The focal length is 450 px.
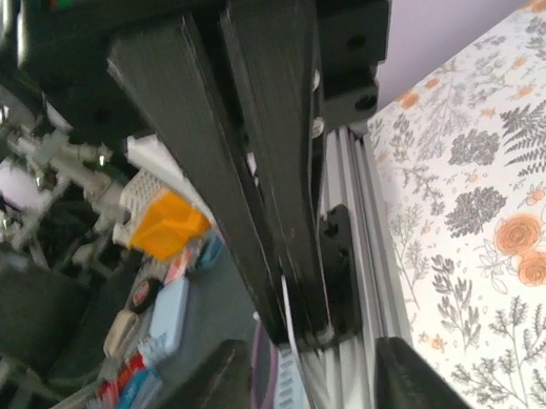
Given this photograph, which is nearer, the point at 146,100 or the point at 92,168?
the point at 146,100

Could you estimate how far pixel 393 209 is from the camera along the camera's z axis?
20.64 inches

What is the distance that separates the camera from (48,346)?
2112mm

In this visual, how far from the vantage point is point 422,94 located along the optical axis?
0.631 metres

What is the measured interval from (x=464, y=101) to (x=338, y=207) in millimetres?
208

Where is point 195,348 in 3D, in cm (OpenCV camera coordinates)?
(-10.9, 20.4, 65.2)

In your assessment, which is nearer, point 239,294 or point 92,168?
point 239,294

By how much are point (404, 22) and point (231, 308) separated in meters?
0.481

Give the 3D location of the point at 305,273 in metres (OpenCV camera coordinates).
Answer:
(0.007, 0.015, 0.096)

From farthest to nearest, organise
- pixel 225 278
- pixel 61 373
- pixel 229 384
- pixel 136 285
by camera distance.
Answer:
1. pixel 61 373
2. pixel 136 285
3. pixel 225 278
4. pixel 229 384

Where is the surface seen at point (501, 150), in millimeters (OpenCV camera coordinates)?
(238, -56, 450)

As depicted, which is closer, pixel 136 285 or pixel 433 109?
pixel 433 109

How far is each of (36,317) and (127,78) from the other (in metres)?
2.350

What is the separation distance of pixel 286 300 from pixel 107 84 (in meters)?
0.074

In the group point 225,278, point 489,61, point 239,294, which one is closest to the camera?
point 489,61

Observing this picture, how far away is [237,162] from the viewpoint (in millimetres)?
100

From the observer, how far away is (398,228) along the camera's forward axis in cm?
49.8

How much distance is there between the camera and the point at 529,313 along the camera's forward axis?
329mm

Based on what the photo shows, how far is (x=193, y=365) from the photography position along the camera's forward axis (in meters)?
0.631

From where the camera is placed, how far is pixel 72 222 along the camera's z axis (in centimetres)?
348.2

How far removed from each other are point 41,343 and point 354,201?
6.527ft

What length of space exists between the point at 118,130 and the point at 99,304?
231.4 cm

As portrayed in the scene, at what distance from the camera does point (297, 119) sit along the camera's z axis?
0.325ft
